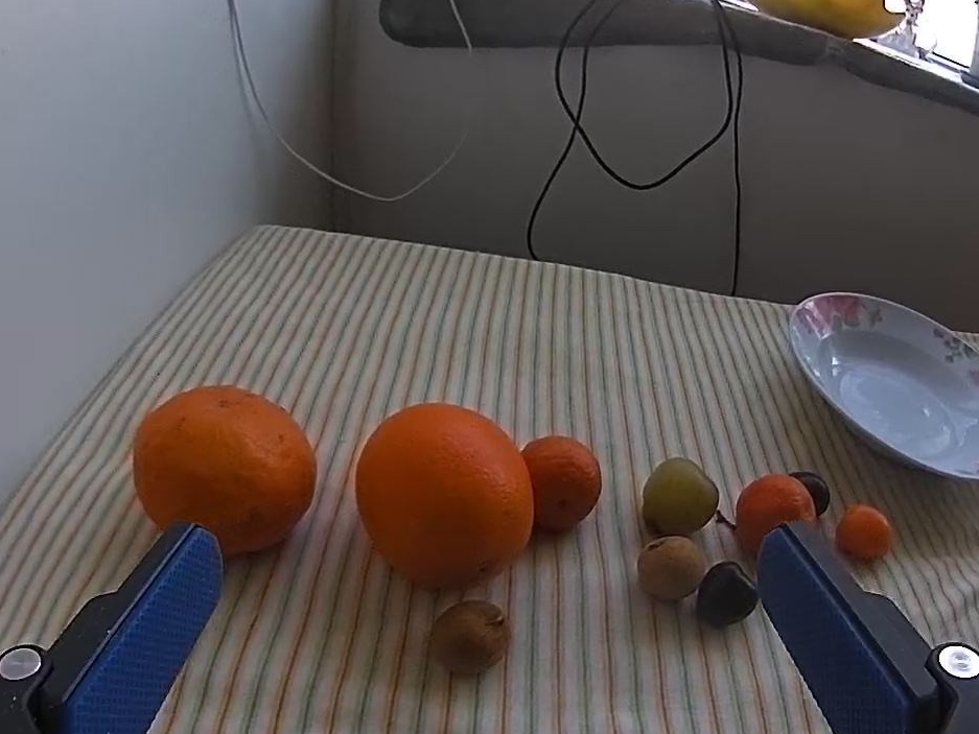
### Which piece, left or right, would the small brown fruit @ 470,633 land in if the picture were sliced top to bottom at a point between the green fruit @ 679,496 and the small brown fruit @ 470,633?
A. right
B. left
B

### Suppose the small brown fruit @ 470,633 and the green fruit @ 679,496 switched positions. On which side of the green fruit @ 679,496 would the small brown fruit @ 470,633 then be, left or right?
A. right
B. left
A

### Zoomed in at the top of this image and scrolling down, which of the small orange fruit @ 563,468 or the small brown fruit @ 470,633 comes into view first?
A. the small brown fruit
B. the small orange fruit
B

